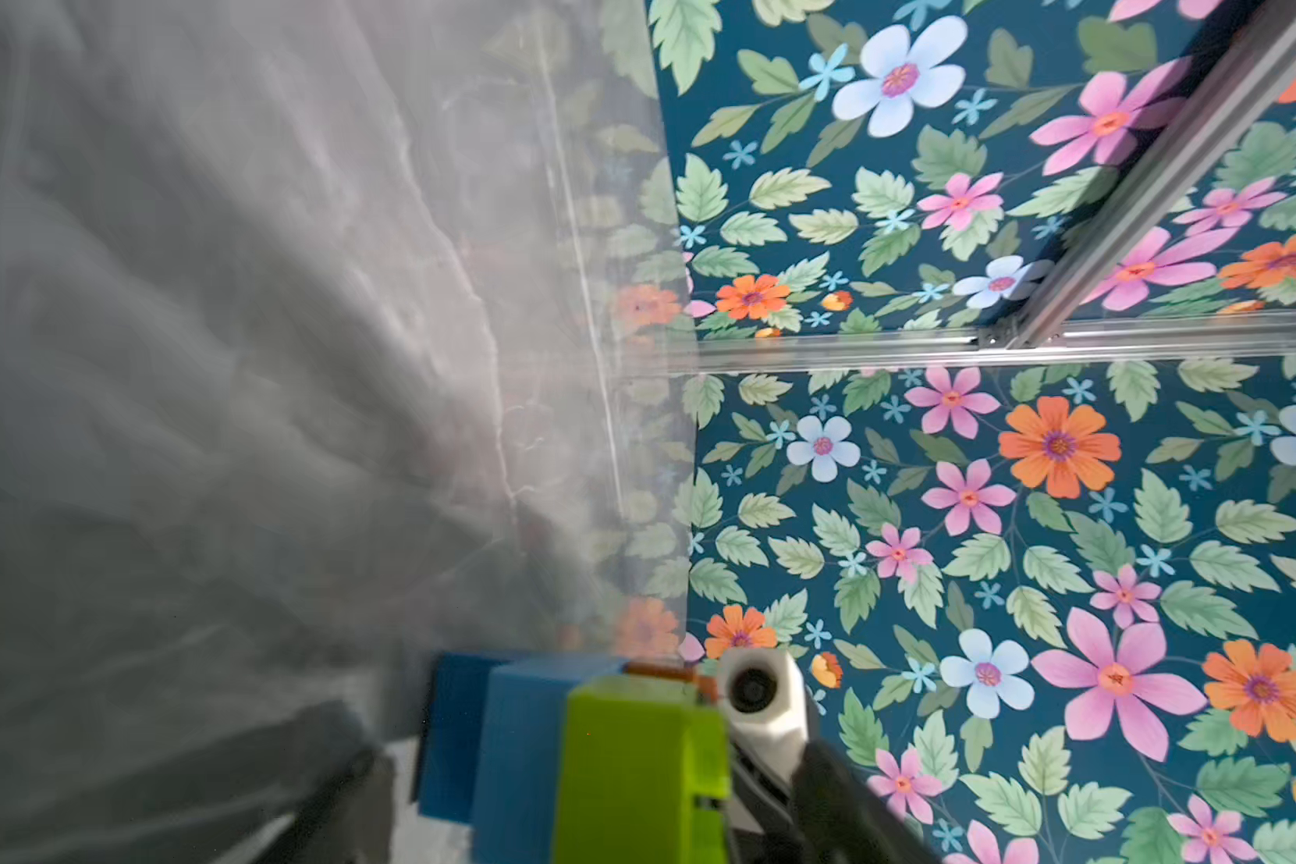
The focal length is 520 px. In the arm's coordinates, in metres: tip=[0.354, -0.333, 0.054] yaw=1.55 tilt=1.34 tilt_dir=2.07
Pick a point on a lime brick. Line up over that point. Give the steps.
Lime brick: at (634, 803)
Going straight down, the gripper lands at: (457, 748)
Offset right in the image: about -0.024 m, after correcting for the viewing angle (in raw pixels, the point is right of the landing spot)
Offset up in the image: about 0.008 m, after correcting for the viewing angle (in raw pixels, the point is below the landing spot)
Image right, in the arm's axes = (cos(yaw), sin(yaw)) = (cos(1.55), sin(1.55)) = (0.021, 1.000)
Image up, in the arm's axes = (-sin(yaw), cos(yaw)) = (-1.000, 0.021)
Move = offset right * image right + offset up * image up = -0.024 * (0.021, 1.000) + 0.008 * (-1.000, 0.021) = (-0.009, -0.024) m
Goal = tip + move = (0.354, -0.333) + (-0.009, -0.024) = (0.345, -0.357) m
Length of the move = sqrt((-0.009)^2 + (-0.024)^2) = 0.026 m
Lined up to begin with (within 0.02 m)? 0.026 >= 0.02, so no
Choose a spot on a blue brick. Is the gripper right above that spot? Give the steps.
Blue brick: at (520, 769)
Going straight down, the gripper lands at: (457, 748)
Offset right in the image: about -0.007 m, after correcting for the viewing angle (in raw pixels, the point is right of the landing spot)
Offset up in the image: about 0.002 m
Image right, in the arm's axes = (cos(yaw), sin(yaw)) = (cos(1.55), sin(1.55)) = (0.021, 1.000)
Image up, in the arm's axes = (-sin(yaw), cos(yaw)) = (-1.000, 0.021)
Move = offset right * image right + offset up * image up = -0.007 * (0.021, 1.000) + 0.002 * (-1.000, 0.021) = (-0.002, -0.007) m
Goal = tip + move = (0.354, -0.333) + (-0.002, -0.007) = (0.352, -0.340) m
Length of the move = sqrt((-0.002)^2 + (-0.007)^2) = 0.007 m
Lined up (within 0.02 m)? 0.007 < 0.02, so yes
